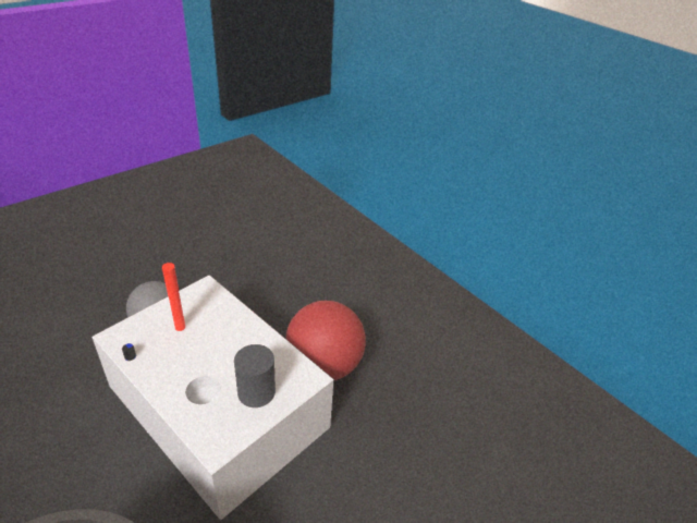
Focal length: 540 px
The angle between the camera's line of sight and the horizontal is 40 degrees.
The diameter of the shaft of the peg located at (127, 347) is 7 millimeters.
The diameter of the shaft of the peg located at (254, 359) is 22 millimeters.
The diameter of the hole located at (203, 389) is 20 millimeters.
